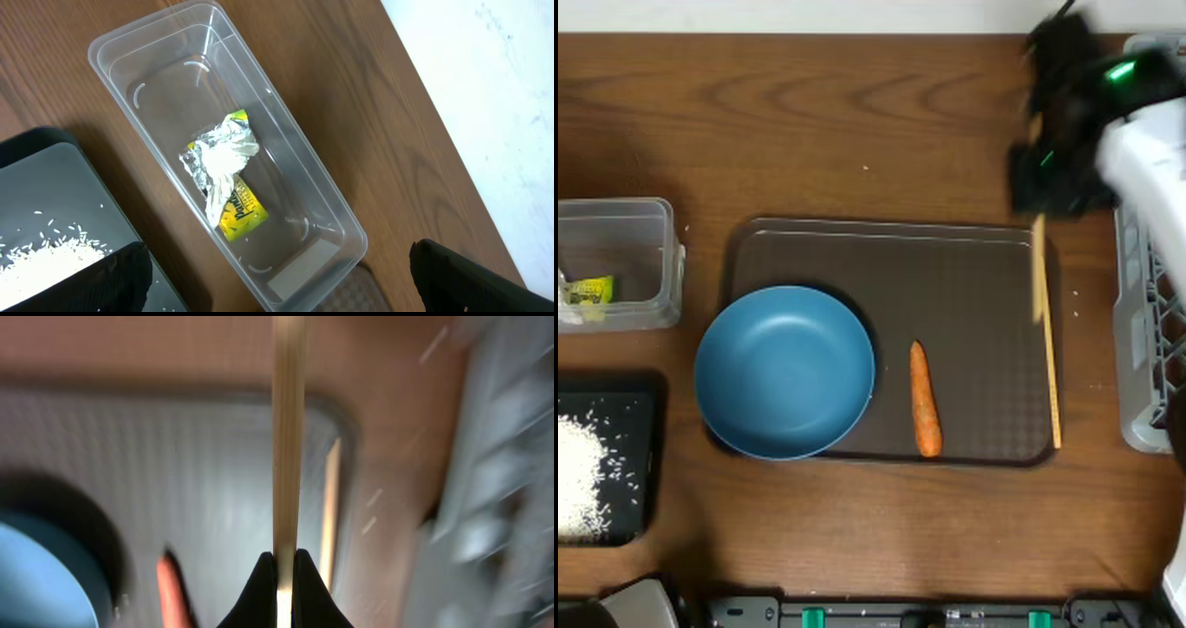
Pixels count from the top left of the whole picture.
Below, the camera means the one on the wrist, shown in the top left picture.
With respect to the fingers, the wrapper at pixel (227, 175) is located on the left.
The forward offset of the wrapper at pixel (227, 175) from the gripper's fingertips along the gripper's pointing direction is 8 inches.
